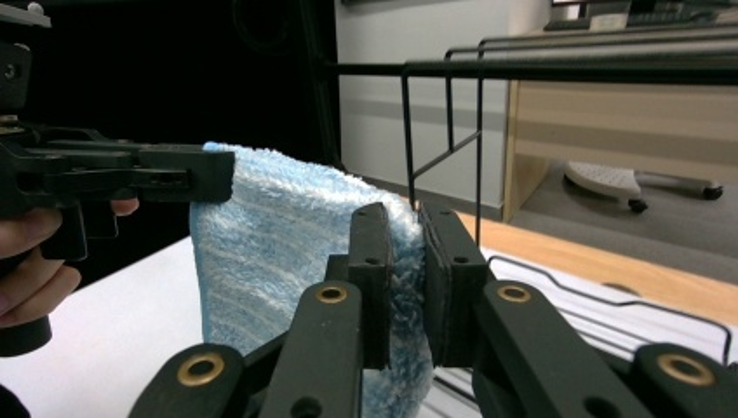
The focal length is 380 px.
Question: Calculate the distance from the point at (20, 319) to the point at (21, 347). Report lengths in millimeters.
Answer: ~19 mm

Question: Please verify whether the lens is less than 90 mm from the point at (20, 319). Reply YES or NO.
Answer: NO

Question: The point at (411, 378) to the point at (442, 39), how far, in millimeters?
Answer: Roughly 1543 mm in a straight line.

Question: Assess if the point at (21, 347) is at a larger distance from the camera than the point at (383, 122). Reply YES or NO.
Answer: NO

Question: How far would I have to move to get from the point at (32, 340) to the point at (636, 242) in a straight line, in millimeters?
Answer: Best guess: 1715 mm.

